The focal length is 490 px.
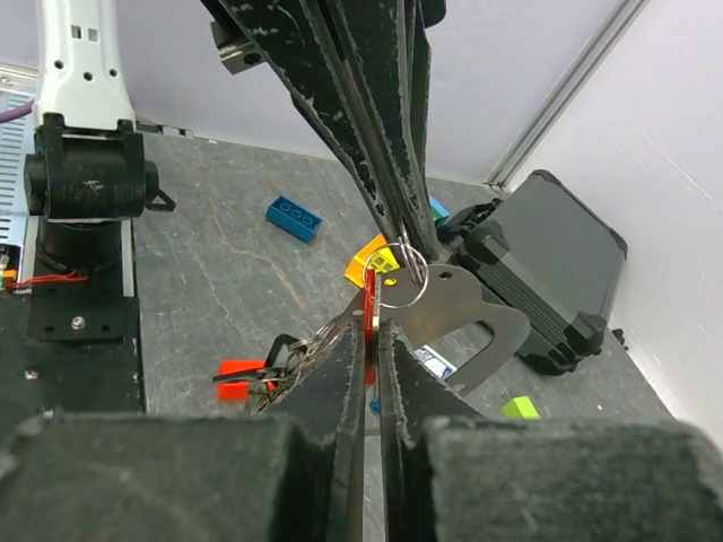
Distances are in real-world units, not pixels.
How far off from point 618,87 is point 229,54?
2.775 ft

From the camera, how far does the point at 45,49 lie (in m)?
0.355

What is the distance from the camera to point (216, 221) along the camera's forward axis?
1.891 ft

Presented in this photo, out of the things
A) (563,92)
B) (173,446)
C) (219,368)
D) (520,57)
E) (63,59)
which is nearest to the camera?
(173,446)

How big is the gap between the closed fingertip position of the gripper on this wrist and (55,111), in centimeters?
32.6

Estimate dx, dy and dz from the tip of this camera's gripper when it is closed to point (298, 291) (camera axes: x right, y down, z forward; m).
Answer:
(-0.074, 0.006, 0.405)

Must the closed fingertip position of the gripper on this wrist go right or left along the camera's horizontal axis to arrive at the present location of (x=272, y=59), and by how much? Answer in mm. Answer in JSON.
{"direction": "left", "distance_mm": 25}

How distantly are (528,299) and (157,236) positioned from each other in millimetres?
429

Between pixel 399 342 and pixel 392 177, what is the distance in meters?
0.046

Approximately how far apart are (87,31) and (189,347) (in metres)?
0.265

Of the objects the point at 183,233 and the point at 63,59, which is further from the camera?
the point at 183,233

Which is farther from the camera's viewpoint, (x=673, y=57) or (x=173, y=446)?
(x=673, y=57)

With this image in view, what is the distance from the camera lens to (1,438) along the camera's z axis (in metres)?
0.343

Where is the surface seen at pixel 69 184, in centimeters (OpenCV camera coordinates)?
(-21.0, -6.2, 35.7)

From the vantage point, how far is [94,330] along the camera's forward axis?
0.417 metres

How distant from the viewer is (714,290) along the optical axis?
27.03 inches

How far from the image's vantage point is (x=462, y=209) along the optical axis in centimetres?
84.4

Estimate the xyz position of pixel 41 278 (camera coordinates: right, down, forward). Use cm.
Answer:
(-27.2, 0.6, 42.2)

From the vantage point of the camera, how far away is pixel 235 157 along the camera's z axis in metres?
0.675

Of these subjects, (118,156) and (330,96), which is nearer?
(330,96)

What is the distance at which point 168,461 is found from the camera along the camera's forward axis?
33 millimetres

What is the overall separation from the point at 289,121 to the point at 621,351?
64.0 centimetres

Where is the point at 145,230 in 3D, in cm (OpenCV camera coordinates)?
(-22.8, -4.2, 52.3)

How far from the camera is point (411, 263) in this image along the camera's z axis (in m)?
0.149

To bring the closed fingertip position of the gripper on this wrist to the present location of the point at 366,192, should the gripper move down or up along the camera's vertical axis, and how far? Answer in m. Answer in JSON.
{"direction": "up", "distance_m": 0.039}

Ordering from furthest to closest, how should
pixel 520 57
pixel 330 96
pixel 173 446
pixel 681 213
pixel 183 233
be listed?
1. pixel 520 57
2. pixel 681 213
3. pixel 183 233
4. pixel 330 96
5. pixel 173 446

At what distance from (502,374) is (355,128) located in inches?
21.00
